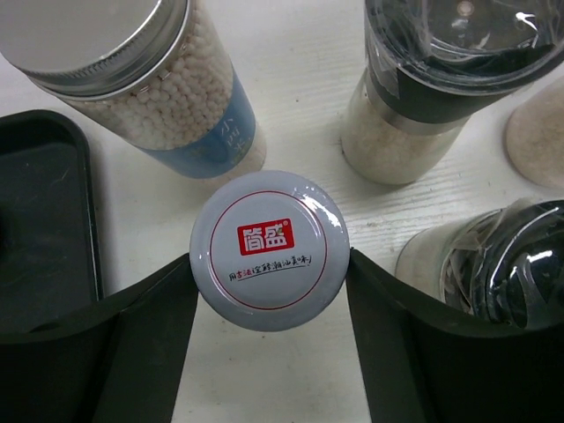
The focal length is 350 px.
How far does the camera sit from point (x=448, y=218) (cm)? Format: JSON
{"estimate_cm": 22}
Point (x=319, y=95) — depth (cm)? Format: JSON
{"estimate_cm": 24}
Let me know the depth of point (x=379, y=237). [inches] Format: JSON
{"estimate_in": 9}
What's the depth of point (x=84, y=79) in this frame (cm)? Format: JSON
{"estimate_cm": 9}
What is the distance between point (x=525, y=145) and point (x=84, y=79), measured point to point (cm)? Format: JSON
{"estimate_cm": 22}
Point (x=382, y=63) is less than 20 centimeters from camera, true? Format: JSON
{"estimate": true}
